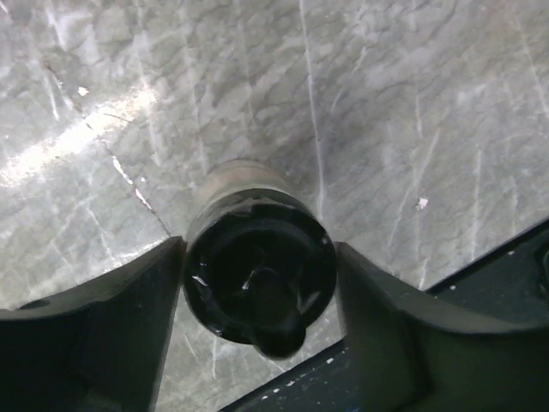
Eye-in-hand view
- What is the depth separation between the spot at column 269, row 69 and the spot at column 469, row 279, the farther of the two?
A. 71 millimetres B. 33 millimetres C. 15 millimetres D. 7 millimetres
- A.
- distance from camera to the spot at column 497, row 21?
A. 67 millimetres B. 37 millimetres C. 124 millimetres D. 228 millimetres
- D.
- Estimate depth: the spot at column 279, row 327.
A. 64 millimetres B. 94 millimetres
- B.
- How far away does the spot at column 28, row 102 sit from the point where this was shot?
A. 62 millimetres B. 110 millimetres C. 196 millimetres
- C.
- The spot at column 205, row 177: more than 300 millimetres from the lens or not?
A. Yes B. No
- B.
